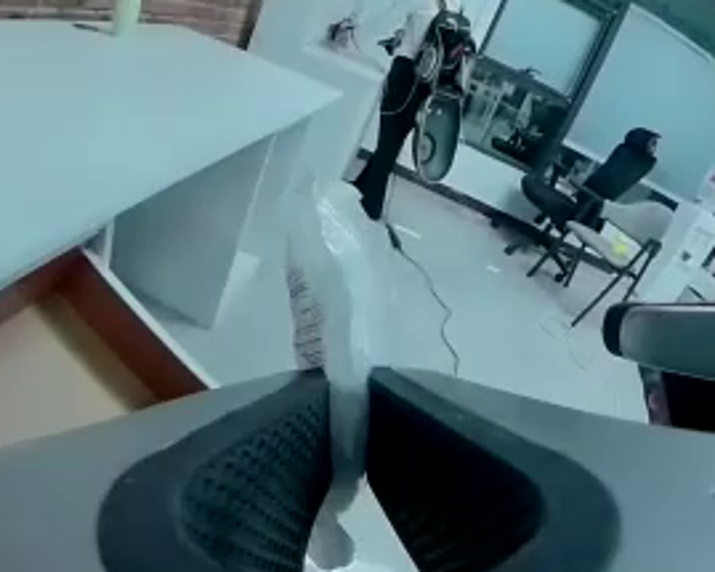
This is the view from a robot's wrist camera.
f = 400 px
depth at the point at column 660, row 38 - 2.54 m
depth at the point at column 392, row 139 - 2.12 m
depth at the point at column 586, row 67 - 2.79 m
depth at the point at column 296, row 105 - 0.85 m
